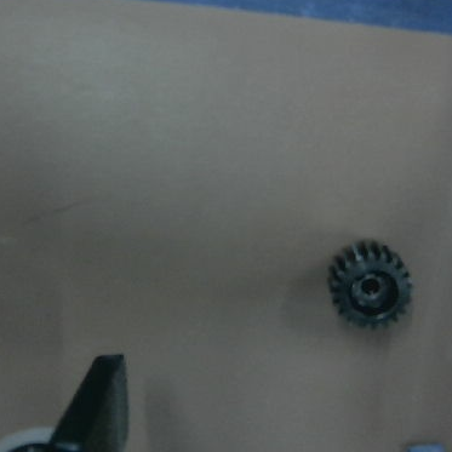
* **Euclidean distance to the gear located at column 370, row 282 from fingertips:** 3.4 centimeters
